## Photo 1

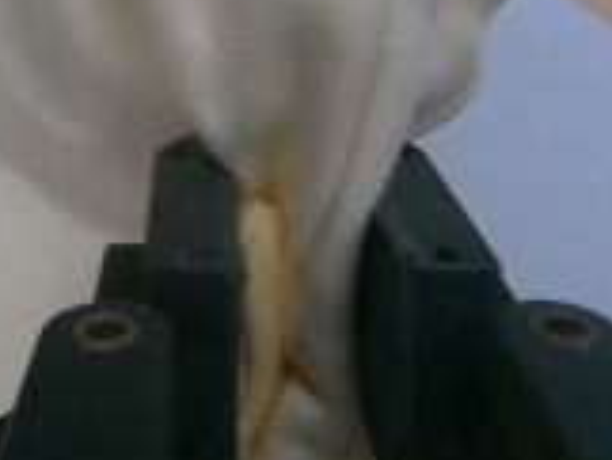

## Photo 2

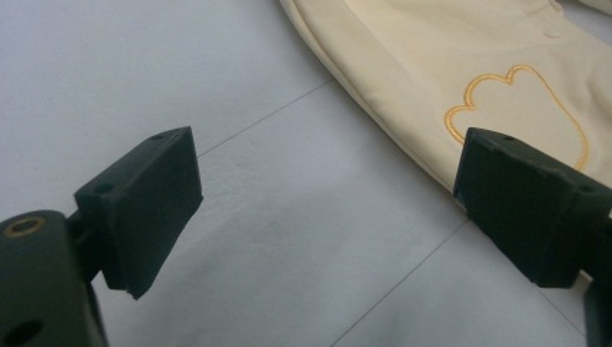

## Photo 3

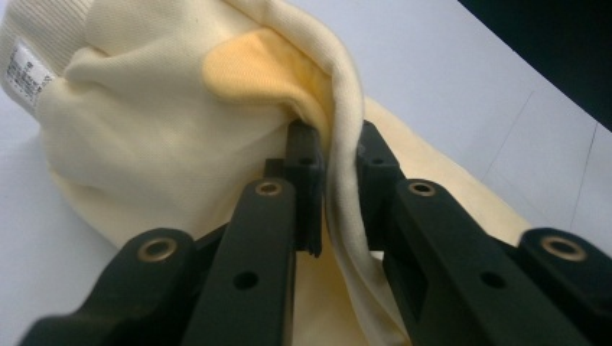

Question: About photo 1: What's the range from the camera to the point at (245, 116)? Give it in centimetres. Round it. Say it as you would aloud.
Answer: nine centimetres

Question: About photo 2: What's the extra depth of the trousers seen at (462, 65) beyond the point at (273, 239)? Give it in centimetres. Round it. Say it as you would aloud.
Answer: three centimetres

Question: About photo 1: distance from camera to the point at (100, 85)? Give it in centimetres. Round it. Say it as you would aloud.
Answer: eleven centimetres

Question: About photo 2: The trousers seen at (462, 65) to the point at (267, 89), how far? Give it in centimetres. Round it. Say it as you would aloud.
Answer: ten centimetres

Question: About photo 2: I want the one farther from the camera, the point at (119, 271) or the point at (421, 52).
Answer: the point at (421, 52)

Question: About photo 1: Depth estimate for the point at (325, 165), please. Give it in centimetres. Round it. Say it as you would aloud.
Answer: nine centimetres

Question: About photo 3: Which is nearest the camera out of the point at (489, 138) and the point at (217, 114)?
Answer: the point at (217, 114)

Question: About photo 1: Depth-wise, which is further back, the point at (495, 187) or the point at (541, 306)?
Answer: the point at (495, 187)

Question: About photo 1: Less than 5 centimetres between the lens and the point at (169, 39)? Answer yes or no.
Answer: no

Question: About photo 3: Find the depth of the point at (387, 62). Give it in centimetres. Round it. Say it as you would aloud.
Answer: thirty centimetres

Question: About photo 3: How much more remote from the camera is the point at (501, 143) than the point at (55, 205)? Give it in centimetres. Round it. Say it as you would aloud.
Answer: sixteen centimetres

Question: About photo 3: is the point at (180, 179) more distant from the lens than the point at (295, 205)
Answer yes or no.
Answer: yes

